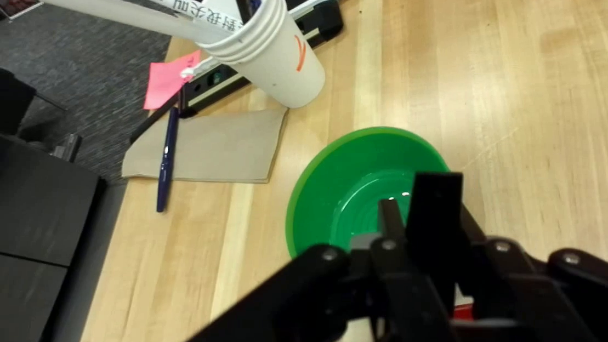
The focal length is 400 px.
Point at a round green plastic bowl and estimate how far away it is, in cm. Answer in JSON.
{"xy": [359, 173], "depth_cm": 31.3}
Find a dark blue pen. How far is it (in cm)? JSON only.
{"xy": [171, 132], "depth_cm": 48.6}
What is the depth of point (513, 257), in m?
0.120
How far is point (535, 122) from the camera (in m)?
0.295
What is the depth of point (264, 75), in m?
0.359
